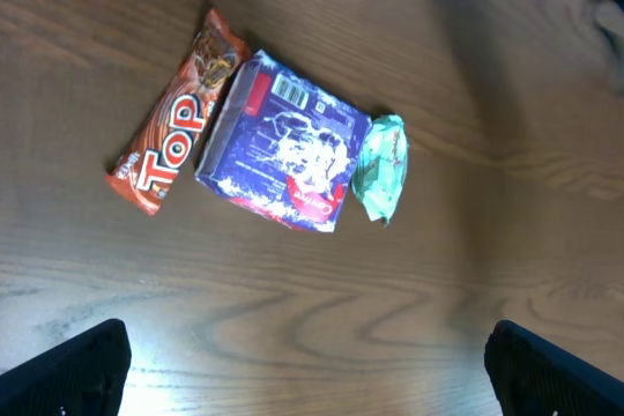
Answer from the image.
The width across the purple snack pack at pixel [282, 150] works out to 12.9 centimeters.
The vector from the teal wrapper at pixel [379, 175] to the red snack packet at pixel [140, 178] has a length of 22.3 centimeters.
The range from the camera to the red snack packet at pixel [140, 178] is 30.2 centimeters.
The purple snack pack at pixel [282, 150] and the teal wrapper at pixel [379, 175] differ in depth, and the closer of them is the purple snack pack.
